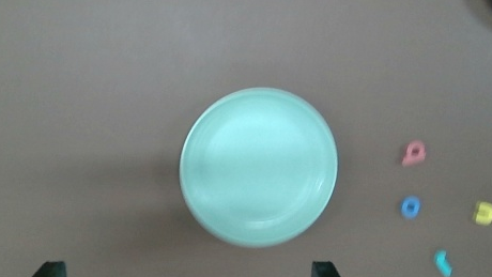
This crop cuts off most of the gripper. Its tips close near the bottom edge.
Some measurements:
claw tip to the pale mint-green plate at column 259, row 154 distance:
379 millimetres
